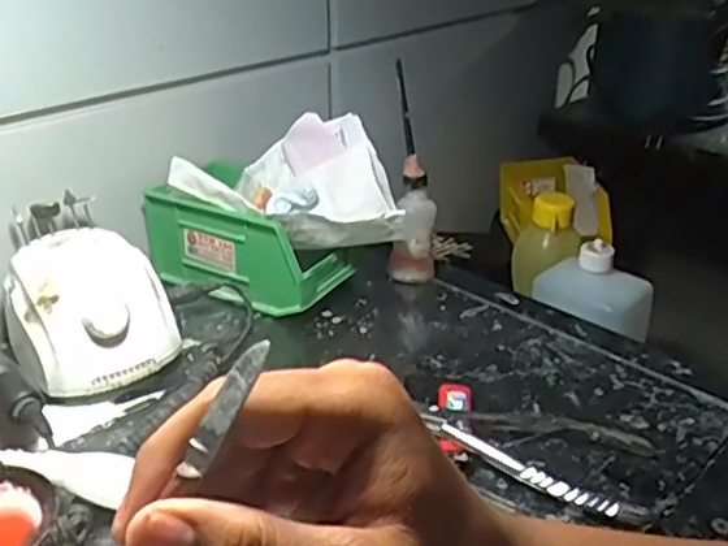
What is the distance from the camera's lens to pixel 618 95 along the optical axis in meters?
1.042

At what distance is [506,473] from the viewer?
463mm

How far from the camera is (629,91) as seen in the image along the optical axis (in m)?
1.019

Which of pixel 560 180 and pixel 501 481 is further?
pixel 560 180

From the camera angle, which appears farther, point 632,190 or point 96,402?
point 632,190

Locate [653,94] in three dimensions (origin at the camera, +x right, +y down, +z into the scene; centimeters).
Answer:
(36.9, -22.8, 97.7)

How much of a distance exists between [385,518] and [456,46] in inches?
37.82

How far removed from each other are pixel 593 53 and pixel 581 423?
29.49 inches

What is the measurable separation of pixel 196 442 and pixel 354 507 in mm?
51

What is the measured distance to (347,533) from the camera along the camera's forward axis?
225mm

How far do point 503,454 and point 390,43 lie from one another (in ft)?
2.648

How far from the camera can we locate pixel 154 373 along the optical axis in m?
0.547

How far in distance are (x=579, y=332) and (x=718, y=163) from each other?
1.572ft

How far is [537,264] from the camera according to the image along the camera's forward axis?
75.8 centimetres

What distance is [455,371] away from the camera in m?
0.570

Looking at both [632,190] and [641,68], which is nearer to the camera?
[641,68]

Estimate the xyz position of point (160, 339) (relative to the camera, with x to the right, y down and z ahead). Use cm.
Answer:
(-14.7, 4.8, 55.1)

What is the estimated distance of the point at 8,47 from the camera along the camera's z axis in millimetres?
775

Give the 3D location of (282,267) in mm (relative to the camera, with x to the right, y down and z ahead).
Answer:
(-65, -5, 610)

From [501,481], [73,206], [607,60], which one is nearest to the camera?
[501,481]

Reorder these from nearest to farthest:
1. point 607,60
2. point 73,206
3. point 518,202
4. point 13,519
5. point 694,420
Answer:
1. point 13,519
2. point 694,420
3. point 73,206
4. point 518,202
5. point 607,60

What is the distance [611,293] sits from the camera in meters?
0.648

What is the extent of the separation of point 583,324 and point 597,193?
30.7cm
